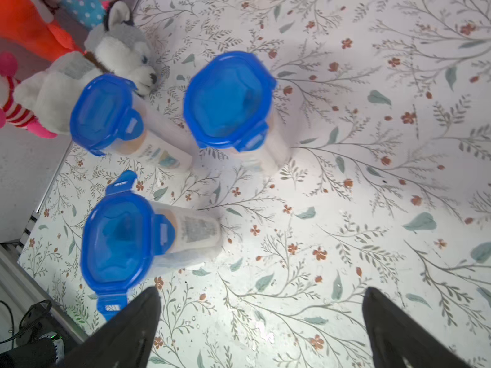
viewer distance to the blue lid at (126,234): 18.6 centimetres
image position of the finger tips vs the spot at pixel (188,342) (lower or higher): higher
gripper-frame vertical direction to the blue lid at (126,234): down
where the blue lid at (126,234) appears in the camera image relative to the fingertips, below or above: above
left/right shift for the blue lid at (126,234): left: 12.3 centimetres
